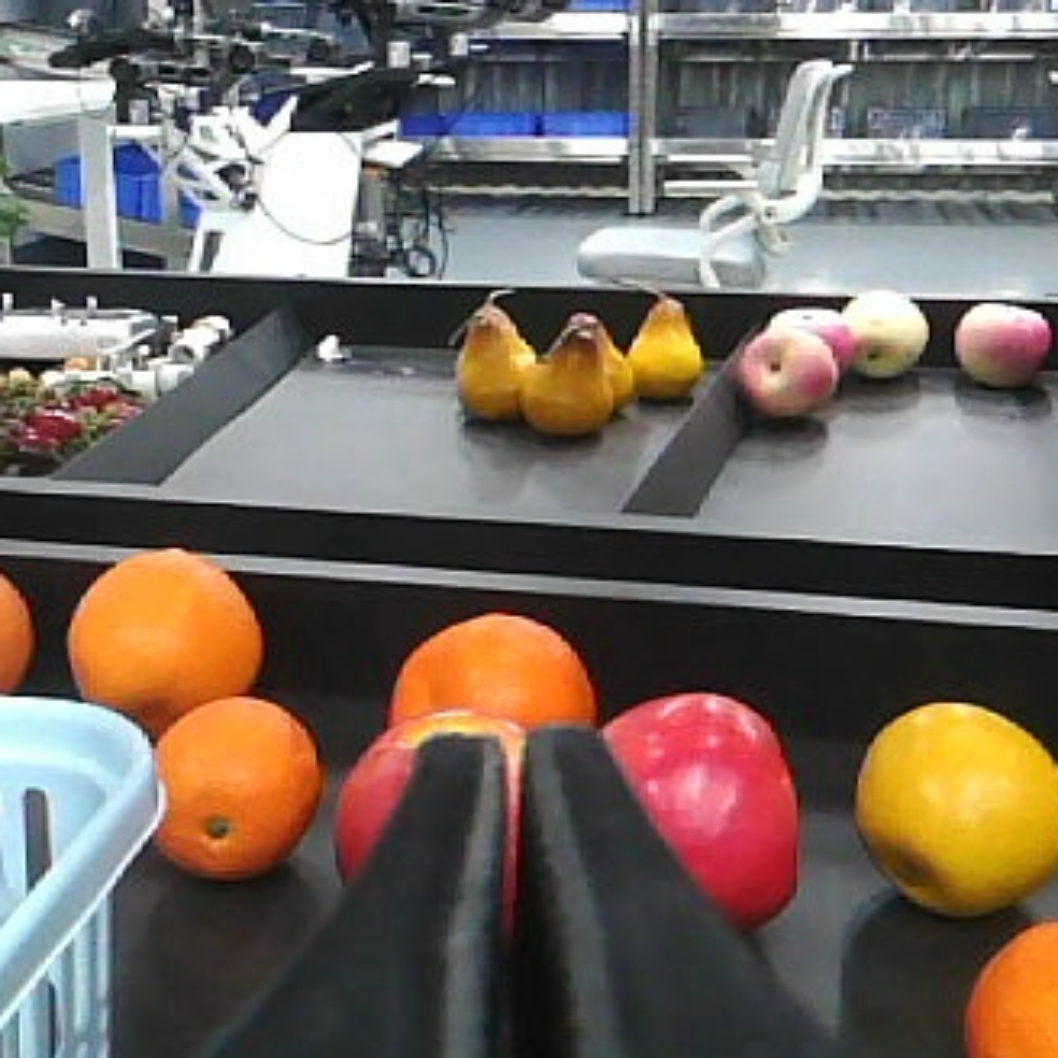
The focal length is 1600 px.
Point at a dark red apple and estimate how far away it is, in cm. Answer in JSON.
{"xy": [698, 756], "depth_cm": 59.9}
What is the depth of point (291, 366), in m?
1.537
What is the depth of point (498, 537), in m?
0.917
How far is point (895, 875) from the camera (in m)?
0.640
